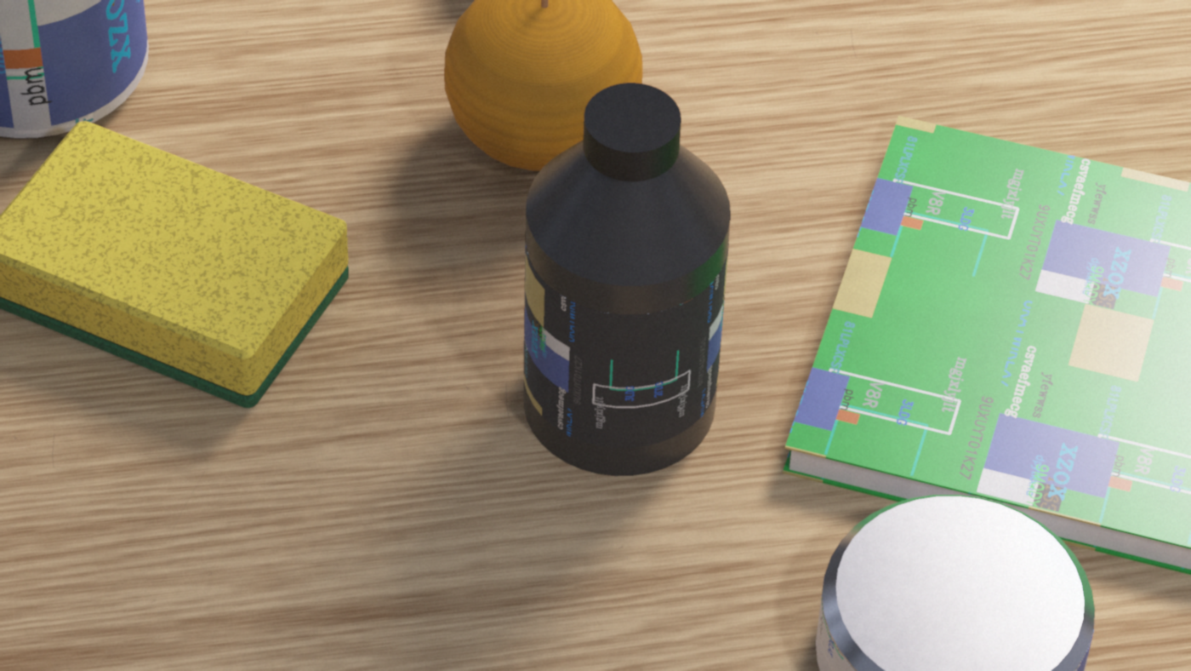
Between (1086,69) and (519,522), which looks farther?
(1086,69)

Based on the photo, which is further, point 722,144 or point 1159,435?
point 722,144

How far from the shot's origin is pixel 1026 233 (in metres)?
1.20

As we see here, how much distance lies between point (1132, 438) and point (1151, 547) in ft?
0.13

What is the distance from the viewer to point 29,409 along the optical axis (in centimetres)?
115.8

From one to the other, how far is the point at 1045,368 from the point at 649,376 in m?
0.14

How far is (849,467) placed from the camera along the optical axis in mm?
1138

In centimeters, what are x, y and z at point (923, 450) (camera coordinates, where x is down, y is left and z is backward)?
(3.8, -10.8, -113.8)

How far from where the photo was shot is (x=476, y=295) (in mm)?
1196

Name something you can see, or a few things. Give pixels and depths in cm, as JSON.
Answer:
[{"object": "sponge", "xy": [168, 263], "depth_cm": 116.4}]

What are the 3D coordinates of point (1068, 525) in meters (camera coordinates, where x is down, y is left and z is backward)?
(0.062, -0.154, -1.127)

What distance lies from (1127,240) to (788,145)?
129 mm

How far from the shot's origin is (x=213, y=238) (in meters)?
1.17

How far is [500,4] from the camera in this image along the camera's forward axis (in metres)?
1.20

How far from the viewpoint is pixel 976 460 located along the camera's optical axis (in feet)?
3.73

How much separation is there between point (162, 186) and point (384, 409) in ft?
0.36

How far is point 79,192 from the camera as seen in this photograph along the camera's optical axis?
46.63 inches
